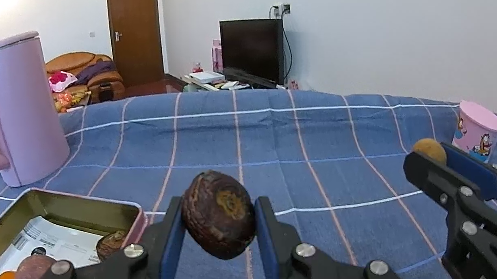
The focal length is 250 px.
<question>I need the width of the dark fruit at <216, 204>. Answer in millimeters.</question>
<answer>37</answer>
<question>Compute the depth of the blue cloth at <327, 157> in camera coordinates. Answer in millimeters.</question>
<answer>314</answer>
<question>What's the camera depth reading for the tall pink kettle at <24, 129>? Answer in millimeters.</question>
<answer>271</answer>
